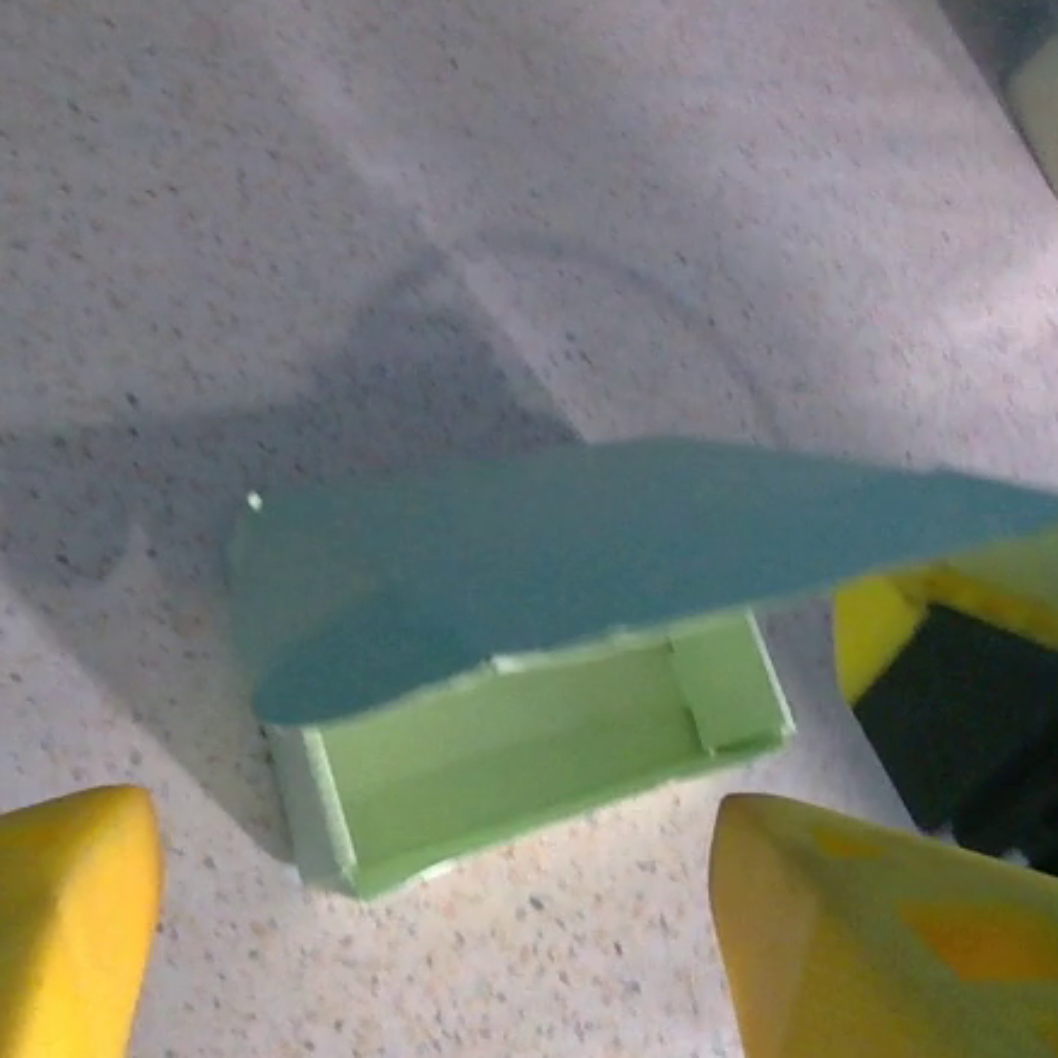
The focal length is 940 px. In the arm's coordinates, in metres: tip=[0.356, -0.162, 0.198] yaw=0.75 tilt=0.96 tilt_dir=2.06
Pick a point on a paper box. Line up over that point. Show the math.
Paper box: pixel (492, 649)
Where the gripper would land: (194, 900)
Error right in the picture ≈ 0.019 m
Error up in the picture ≈ 0.030 m
Picture right, in the arm's axes = (cos(yaw), sin(yaw)) = (cos(0.75), sin(0.75)) = (0.732, 0.682)
Picture up, in the arm's axes = (-sin(yaw), cos(yaw)) = (-0.682, 0.732)
Move = error right × picture right + error up × picture up = 0.019 × (0.732, 0.682) + 0.030 × (-0.682, 0.732) = (-0.007, 0.035) m
New position = tip + move = (0.356, -0.162) + (-0.007, 0.035) = (0.349, -0.127) m
Distance to move = √((-0.007)² + 0.035²) = 0.036 m
Lined up before the move (within 0.02 m)? 0.036 ≥ 0.02, so no
